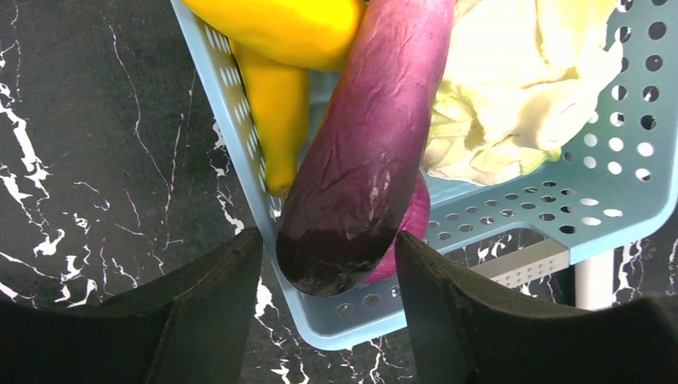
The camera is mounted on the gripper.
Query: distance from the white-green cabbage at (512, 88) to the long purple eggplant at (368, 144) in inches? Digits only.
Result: 3.0
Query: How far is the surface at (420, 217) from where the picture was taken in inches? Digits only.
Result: 6.5
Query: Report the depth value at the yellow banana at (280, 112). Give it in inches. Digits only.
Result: 6.7
